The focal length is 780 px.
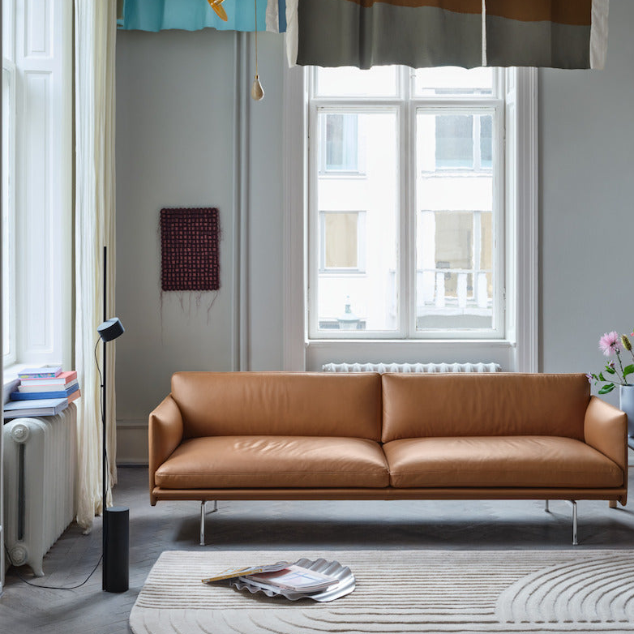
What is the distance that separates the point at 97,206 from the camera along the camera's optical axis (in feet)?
12.6

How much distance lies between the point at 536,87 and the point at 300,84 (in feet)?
4.88

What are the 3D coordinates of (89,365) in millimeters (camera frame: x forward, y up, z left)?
(3817, -232, 1096)

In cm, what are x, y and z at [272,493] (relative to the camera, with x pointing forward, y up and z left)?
(344, -77, 20)

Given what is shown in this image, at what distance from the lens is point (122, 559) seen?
2.96m

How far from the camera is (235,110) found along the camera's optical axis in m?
4.89

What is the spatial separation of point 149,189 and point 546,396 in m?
2.71

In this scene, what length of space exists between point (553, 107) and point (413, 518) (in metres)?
2.74

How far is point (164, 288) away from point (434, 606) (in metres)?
2.84

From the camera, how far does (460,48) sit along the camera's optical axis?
4493 mm

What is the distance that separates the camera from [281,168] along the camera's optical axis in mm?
4919

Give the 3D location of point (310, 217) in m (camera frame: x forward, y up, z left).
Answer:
(5.14, 0.65, 0.04)

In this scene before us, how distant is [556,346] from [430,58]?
1.97m

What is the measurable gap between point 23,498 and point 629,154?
403 cm

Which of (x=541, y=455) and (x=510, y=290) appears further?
(x=510, y=290)

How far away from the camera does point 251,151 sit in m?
4.92

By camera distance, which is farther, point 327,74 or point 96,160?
point 327,74

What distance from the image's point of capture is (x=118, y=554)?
296 centimetres

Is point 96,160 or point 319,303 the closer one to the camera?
point 96,160

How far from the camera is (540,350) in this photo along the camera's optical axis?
498cm

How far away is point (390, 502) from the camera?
424 centimetres
